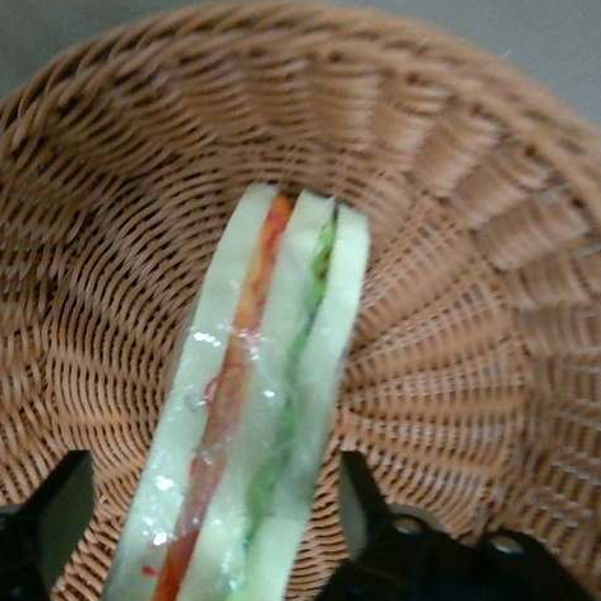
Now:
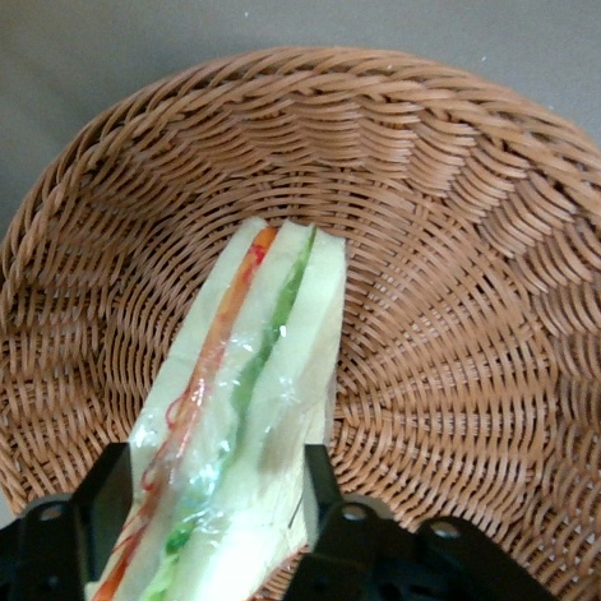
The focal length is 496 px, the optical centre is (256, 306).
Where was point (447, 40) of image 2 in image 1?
[471, 27]
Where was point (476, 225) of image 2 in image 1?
[473, 231]
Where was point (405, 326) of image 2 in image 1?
[386, 327]
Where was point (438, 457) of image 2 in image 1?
[400, 466]
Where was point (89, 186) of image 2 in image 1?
[57, 127]
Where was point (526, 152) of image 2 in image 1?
[553, 161]
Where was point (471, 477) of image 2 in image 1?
[429, 489]
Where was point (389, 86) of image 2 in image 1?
[418, 65]
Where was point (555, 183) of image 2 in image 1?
[575, 198]
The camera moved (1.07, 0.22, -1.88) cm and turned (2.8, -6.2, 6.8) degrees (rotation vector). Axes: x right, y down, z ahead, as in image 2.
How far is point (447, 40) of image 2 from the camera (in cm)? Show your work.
In image 1: (471, 27)
Lens distortion: small
With the camera's turn undone = (471, 27) rotated by (-2.8, 6.2, -6.8) degrees = (496, 18)
Shift in x = 496 - 447 = 49 px
Pixels from centre = 496 - 256 = 240 px
Depth = (focal length * move right - pixels from centre * move ahead) / shift = (496 * 1.07 - 240 * (-1.88)) / 49 = (530.72 - (-451.2)) / 49 = 981.92 / 49 = 20.0 cm
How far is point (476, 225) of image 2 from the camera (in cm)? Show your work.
In image 1: (473, 231)
Lens distortion: small
With the camera's turn undone = (473, 231) rotated by (-2.8, 6.2, -6.8) degrees = (529, 223)
Shift in x = 529 - 476 = 53 px
Pixels from centre = 529 - 256 = 273 px
Depth = (focal length * move right - pixels from centre * move ahead) / shift = (496 * 1.07 - 273 * (-1.88)) / 53 = (530.72 - (-513.24)) / 53 = 1043.96 / 53 = 19.7 cm
